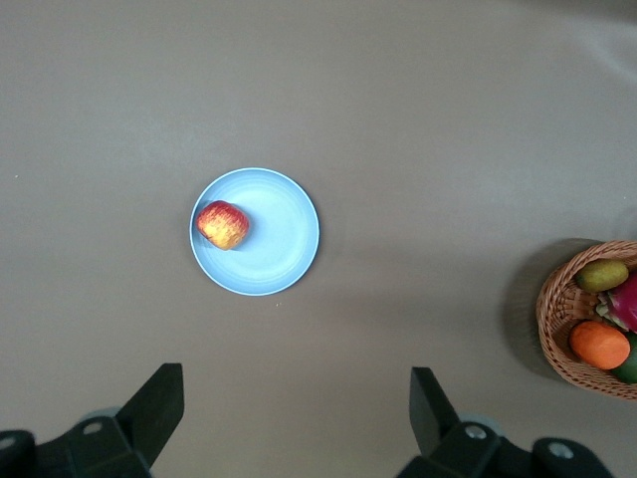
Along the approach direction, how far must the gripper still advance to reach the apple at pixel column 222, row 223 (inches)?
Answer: 15.3 inches
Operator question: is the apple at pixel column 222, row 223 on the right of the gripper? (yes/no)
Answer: No
